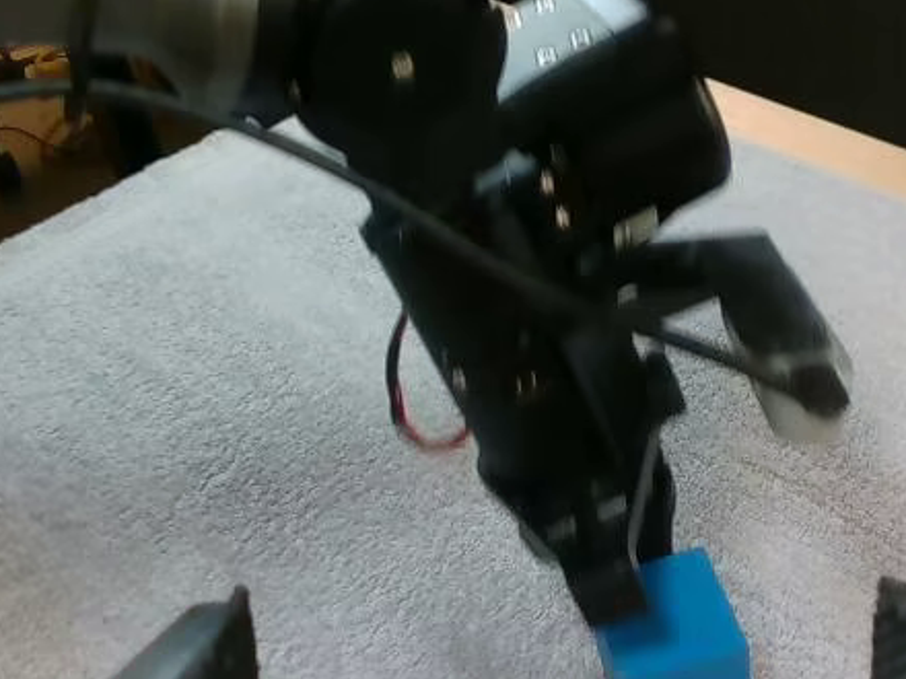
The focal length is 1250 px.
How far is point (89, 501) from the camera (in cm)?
56.1
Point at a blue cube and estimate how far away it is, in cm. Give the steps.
Location: (676, 663)
Edges: (604, 670), (740, 629)
Size in pixels = √((740 - 604)² + (670 - 629)²) = 142 px
Actual size ≈ 4.2 cm
Depth = focal length · actual size / size in pixels = 1250 · 4.2 / 142 = 37.0 cm
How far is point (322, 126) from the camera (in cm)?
30.8
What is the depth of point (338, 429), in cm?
57.6
